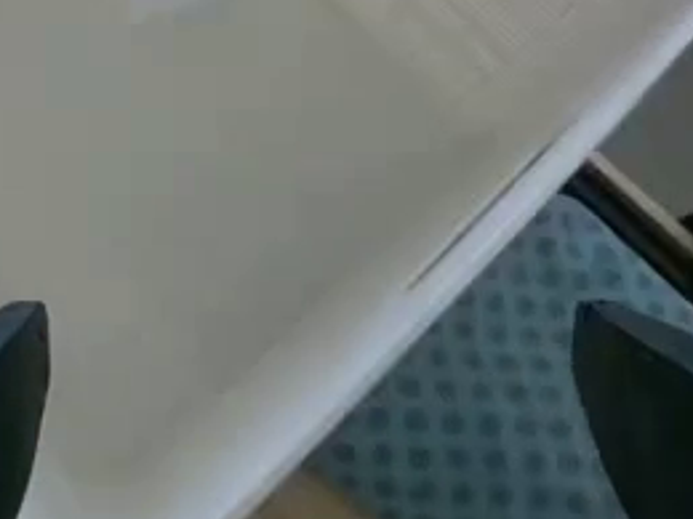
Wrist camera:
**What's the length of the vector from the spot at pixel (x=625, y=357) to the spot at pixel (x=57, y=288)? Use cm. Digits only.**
31.6

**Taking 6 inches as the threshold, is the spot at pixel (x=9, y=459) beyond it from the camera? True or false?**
False.

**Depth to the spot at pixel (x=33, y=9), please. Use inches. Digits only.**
16.1

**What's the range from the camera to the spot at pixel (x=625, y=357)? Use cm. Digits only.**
10.0

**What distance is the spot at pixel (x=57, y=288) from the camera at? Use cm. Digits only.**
37.4

